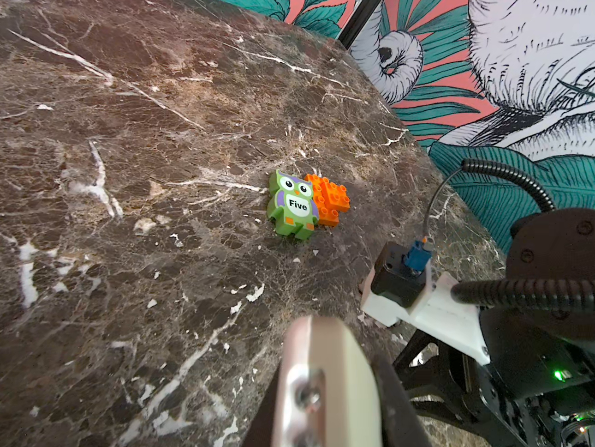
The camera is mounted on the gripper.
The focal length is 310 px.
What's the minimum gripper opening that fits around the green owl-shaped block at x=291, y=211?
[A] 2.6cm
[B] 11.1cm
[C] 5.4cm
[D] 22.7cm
C
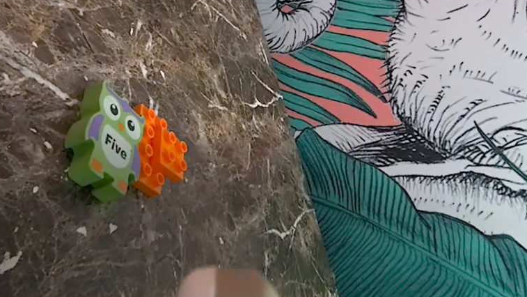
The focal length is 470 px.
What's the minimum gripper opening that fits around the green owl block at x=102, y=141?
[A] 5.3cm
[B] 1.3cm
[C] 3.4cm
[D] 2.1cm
A
